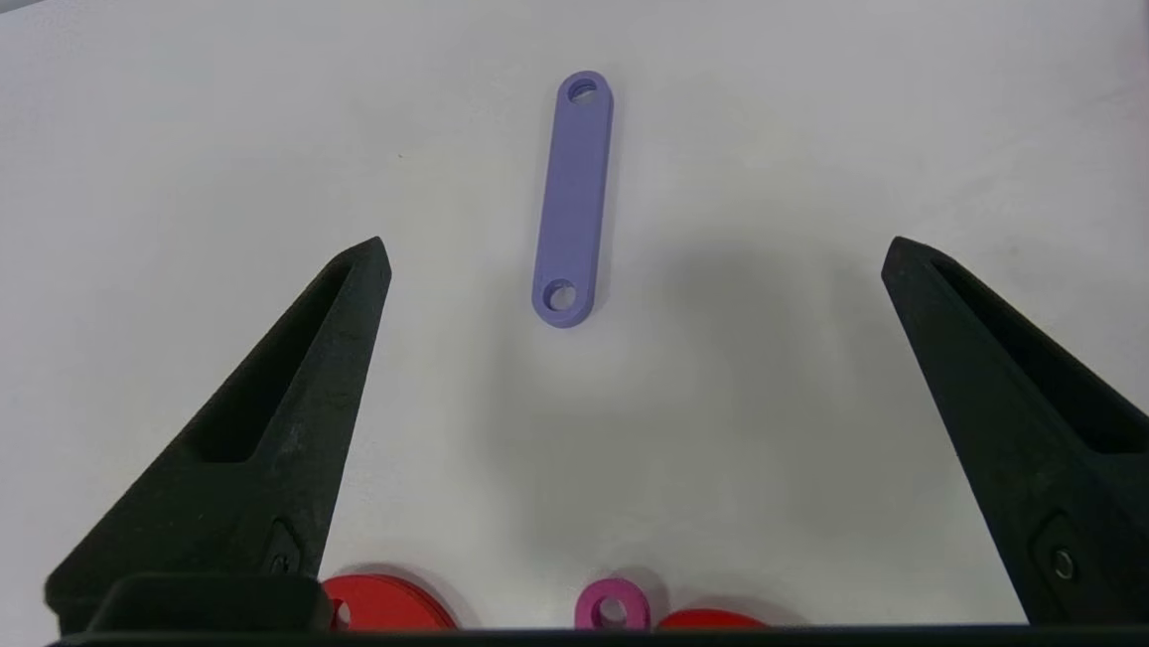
Operator: the short purple strip how wide
Robot: 2.0 centimetres
